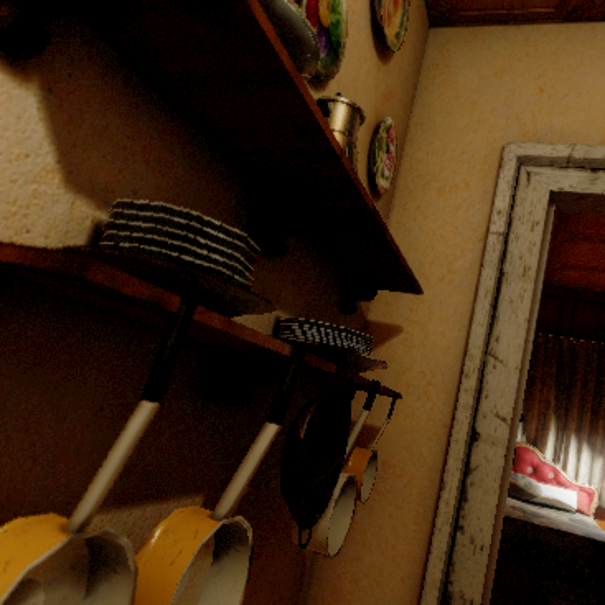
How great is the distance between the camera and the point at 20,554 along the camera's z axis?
1.87 ft

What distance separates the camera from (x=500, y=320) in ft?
6.91

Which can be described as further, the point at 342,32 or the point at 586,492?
the point at 586,492

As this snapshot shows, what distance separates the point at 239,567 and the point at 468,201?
5.89ft

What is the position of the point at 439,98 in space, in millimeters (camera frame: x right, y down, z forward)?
(647, -951, 2456)

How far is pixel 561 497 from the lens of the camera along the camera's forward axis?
5.02 m

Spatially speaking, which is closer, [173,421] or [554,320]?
[173,421]

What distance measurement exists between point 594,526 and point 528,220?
3627 mm

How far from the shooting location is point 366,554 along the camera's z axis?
2.08 meters

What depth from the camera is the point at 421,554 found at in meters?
2.00

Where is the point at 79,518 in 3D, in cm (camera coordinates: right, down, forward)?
(-25, 25, 61)

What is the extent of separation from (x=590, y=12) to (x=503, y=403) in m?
1.72

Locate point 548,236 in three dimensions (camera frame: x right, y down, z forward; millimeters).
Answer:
(1068, -282, 2229)

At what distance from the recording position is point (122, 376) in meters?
0.98

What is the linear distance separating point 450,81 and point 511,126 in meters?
0.38

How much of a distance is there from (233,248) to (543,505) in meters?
5.41

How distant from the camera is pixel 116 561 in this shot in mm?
702

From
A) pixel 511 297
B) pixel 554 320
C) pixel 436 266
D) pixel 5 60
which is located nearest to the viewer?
pixel 5 60

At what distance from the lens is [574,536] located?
3.71m

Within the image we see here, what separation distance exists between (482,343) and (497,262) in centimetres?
34

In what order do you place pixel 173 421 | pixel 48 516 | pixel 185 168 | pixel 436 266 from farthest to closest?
pixel 436 266 → pixel 173 421 → pixel 185 168 → pixel 48 516

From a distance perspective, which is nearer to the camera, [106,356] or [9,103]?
[9,103]

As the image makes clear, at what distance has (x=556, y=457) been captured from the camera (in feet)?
18.1
